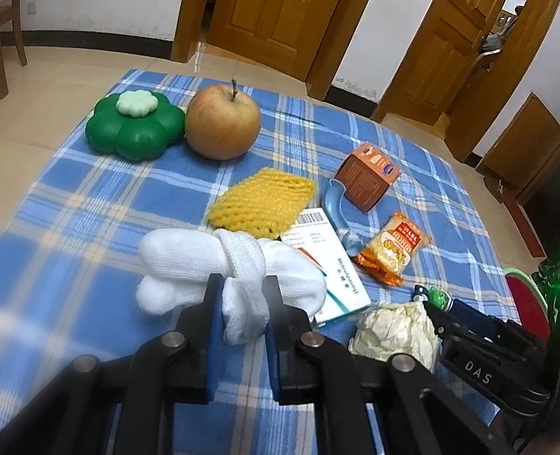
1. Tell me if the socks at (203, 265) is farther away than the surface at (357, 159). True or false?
false
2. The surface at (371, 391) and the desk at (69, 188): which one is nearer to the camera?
the surface at (371, 391)
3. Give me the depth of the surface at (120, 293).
approx. 6.2 in
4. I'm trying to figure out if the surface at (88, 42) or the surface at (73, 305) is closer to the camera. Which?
the surface at (73, 305)
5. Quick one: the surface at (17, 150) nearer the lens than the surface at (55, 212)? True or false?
false
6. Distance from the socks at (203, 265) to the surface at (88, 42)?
approx. 79.6 in
